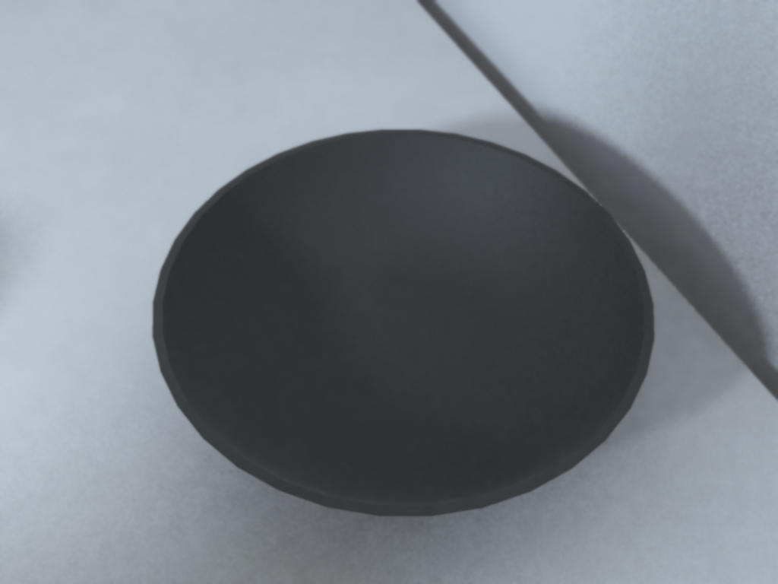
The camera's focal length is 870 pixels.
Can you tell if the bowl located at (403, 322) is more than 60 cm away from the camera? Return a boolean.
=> false
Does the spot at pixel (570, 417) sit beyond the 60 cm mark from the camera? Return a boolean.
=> false
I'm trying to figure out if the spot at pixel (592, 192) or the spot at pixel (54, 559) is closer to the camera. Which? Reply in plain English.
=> The spot at pixel (54, 559) is closer to the camera.
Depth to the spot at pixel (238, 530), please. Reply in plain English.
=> It's 25.2 cm away.
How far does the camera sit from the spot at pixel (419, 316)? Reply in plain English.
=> Estimated at 29.8 cm.
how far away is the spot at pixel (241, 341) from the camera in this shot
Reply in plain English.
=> The depth is 28.2 cm.
